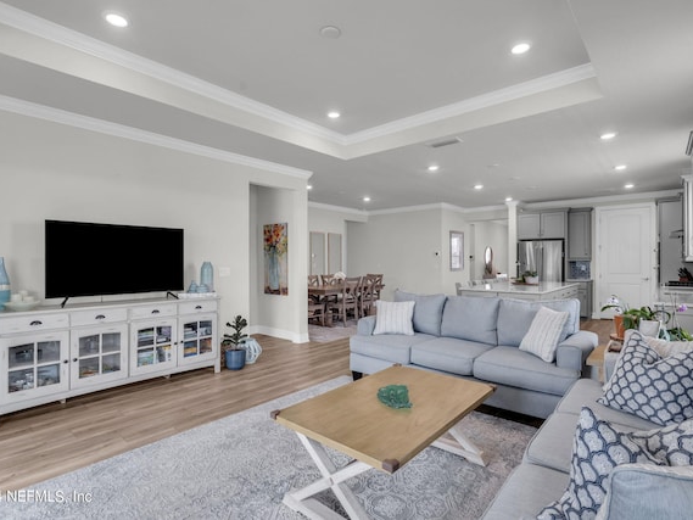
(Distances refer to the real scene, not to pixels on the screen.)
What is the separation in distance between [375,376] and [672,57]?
9.58ft

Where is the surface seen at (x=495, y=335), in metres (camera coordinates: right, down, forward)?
(1.44, 0.73, 3.68)

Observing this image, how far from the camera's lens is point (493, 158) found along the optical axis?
16.7ft

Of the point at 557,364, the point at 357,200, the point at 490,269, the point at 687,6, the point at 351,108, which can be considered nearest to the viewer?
the point at 687,6

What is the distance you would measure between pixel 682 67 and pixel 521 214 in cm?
642

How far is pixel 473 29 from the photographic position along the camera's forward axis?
2.69m

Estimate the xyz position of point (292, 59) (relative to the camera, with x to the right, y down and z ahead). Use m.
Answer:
(-0.43, -1.62, 3.07)

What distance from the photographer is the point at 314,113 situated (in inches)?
164

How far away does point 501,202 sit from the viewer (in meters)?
9.13

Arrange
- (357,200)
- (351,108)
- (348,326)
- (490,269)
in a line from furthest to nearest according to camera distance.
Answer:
1. (490,269)
2. (357,200)
3. (348,326)
4. (351,108)

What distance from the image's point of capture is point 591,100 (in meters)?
3.20

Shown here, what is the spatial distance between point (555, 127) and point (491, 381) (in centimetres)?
261

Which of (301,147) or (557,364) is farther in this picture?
(301,147)

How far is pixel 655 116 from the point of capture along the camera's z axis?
141 inches

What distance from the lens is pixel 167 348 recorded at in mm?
3974

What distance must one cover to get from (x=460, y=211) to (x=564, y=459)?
8839 mm

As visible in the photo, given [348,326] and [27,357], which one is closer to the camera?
[27,357]

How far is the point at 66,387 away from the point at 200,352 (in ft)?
4.10

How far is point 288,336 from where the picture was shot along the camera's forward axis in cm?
609

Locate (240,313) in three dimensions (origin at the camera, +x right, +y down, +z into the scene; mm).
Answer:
(-1405, 711, 5065)

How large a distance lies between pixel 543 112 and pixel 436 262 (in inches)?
235

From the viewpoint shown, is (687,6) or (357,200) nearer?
(687,6)

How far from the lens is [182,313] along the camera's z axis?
4.05 m
